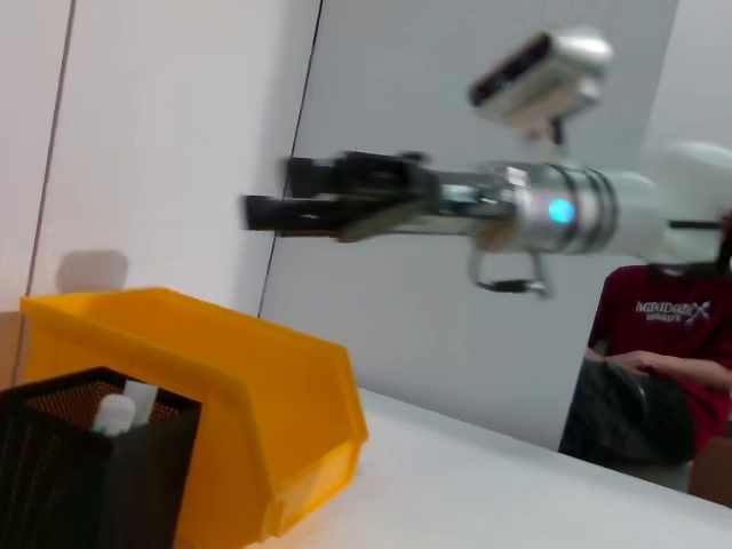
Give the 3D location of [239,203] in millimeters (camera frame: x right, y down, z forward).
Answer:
(-127, -80, 747)

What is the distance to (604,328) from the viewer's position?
212.0 centimetres

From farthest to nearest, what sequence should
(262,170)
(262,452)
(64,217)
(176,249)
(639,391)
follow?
(639,391) → (262,170) → (176,249) → (64,217) → (262,452)

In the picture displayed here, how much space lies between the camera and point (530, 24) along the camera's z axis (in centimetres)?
76.4

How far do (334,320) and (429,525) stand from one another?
1.166ft

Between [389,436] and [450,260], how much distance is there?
0.22 m

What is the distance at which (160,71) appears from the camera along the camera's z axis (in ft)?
1.86

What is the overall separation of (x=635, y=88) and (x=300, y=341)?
469 millimetres

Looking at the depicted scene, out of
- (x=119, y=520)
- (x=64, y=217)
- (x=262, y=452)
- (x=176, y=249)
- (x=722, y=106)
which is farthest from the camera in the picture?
(x=722, y=106)

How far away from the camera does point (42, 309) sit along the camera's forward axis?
1.455 ft

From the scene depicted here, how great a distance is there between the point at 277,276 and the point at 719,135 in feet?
6.72

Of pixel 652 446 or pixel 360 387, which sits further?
pixel 652 446

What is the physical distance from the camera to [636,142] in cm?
74.5

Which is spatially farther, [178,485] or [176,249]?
[176,249]

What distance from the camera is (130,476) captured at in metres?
0.33

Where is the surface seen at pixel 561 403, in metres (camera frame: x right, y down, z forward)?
(0.228, 0.141, 0.787)

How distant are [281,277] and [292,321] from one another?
5.7cm

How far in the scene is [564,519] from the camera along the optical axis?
1.934ft

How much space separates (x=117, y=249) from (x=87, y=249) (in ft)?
0.12

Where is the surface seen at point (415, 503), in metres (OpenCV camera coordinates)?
(0.046, 0.180, 0.556)

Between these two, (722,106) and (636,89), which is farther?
(722,106)

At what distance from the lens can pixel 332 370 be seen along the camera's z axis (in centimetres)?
51.2

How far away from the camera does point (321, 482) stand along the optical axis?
0.46 meters
